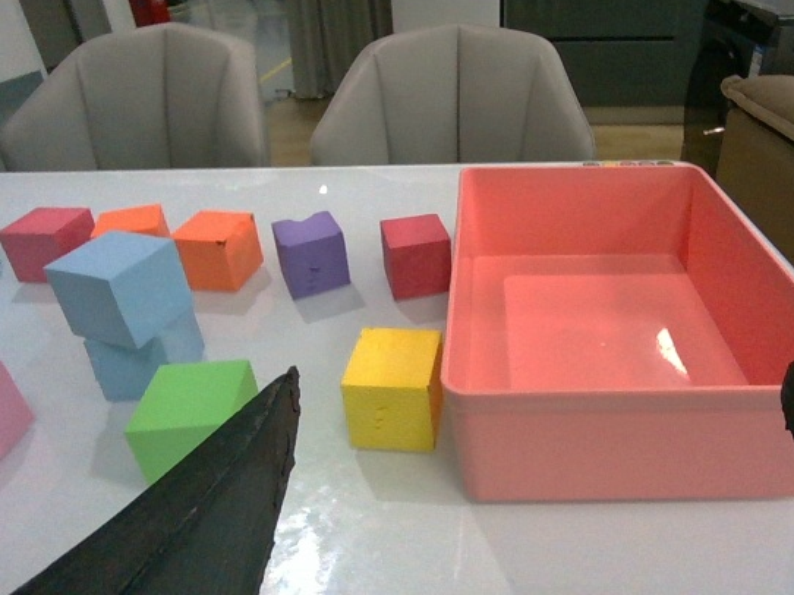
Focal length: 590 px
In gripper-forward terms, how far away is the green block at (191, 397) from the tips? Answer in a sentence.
For the fingertips to be even with the green block at (191, 397), the arm must advance 20.3 cm.
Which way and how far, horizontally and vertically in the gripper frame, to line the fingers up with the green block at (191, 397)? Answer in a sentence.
Aligning the claw with the green block at (191, 397) in the end effector's frame takes 19.0 cm left and 20.3 cm down.
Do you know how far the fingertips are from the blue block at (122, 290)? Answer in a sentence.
Measured from the fingertips, the blue block at (122, 290) is 39.4 cm away.
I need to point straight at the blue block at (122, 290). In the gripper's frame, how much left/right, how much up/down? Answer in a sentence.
The in-plane displacement from the gripper axis to the blue block at (122, 290) amounts to 25.2 cm left and 15.8 cm down.
